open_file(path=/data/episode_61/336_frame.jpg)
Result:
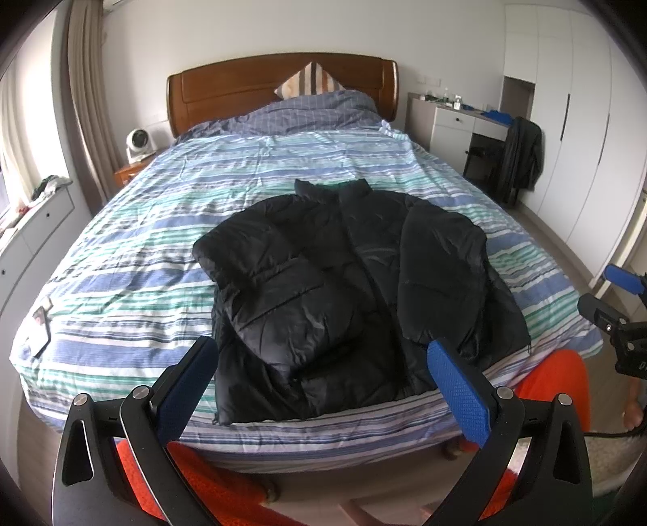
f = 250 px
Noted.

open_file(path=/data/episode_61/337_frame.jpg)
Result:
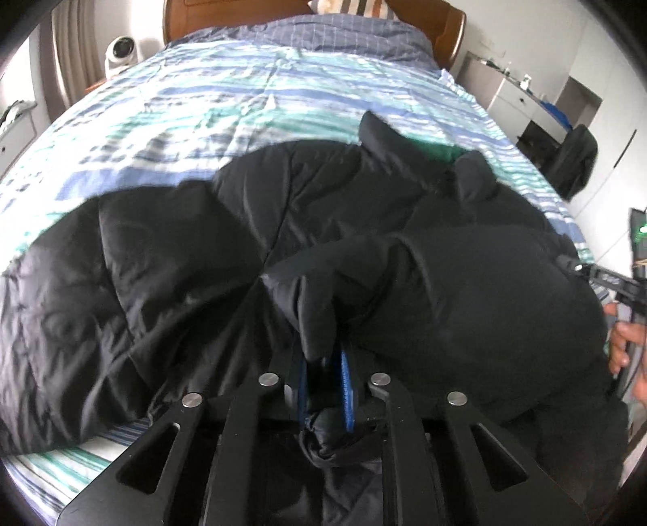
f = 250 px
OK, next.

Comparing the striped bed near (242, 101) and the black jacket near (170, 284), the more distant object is the striped bed.
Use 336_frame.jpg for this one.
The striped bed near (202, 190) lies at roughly 29.7 inches from the camera.
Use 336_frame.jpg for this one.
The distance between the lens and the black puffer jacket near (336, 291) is 13.1 inches.
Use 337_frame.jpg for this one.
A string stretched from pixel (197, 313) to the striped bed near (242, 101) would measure 14.9 inches.
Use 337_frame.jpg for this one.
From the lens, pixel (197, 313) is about 4.8 inches away.
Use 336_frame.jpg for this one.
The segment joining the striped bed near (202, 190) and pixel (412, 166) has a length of 31.6 inches.
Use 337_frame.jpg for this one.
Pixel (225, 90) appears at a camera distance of 14.4 inches.
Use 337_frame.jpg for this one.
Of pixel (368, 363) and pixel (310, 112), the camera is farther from pixel (310, 112).
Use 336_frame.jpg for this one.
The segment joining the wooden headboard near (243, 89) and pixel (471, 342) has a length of 78.8 inches.
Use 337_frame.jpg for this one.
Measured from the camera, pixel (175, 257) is 5.2 inches away.
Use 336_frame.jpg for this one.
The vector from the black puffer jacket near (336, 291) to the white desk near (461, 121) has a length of 80.0 inches.
